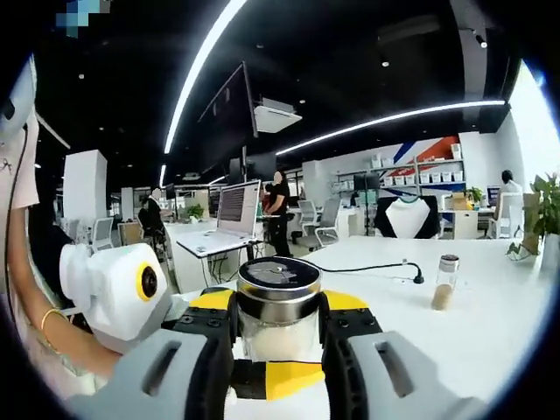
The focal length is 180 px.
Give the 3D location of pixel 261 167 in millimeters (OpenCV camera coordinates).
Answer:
(-188, -471, 2042)

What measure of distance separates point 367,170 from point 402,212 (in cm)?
447.3

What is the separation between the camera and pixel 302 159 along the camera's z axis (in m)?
6.322

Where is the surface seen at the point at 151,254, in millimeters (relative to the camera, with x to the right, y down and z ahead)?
(-93, 33, 110)

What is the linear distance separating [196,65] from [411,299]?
94.30 inches

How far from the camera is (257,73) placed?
6.933 ft

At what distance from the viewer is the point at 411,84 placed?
76.27 inches

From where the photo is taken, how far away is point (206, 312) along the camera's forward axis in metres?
0.075

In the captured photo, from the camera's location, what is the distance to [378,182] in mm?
3378

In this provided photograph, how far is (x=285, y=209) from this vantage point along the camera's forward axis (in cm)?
235.3

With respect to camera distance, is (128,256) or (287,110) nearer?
(128,256)

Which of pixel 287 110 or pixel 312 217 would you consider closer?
pixel 287 110

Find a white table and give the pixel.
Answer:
(490,324)

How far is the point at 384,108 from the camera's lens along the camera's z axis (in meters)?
2.960

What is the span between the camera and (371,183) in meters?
3.454

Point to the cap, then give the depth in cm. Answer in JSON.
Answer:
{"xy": [279, 272], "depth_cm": 11.2}

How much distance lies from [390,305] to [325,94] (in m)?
3.313

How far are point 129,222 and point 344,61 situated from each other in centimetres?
591.7

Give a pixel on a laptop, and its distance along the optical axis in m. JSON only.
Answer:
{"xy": [228, 210], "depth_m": 0.890}

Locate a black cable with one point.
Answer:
[363, 269]

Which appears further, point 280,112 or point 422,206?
point 280,112
